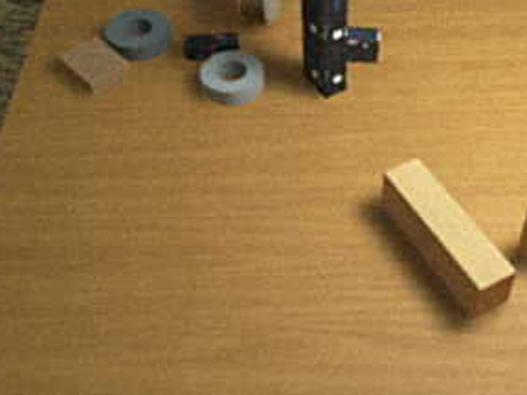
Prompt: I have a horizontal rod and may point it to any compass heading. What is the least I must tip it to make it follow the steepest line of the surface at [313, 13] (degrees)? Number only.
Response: 90

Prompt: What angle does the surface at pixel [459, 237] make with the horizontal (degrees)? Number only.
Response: 0

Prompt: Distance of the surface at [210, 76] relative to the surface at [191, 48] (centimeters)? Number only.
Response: 5.2

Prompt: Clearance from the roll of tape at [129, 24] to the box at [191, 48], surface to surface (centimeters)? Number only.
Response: 2.0

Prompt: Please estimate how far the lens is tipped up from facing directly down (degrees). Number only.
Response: 40

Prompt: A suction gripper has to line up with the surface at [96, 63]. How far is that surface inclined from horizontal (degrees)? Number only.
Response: 0

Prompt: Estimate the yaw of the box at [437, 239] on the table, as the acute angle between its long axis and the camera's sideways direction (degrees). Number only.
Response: 64

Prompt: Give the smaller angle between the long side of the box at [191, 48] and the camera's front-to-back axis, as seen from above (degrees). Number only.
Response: 86

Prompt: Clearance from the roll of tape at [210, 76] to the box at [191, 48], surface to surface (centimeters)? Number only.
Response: 0.9

